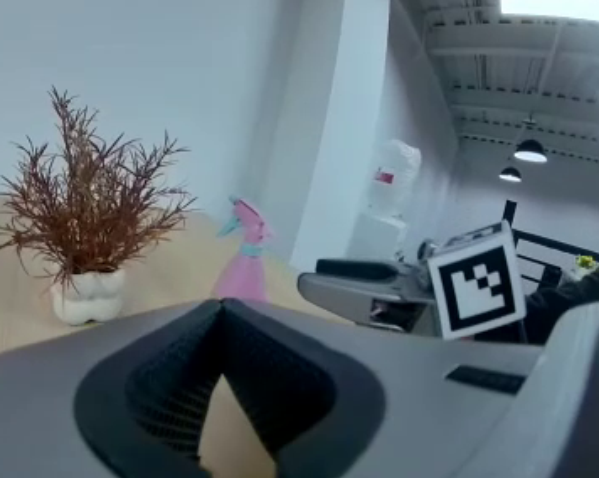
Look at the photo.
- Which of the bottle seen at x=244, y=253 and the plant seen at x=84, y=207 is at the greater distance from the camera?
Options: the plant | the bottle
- the bottle
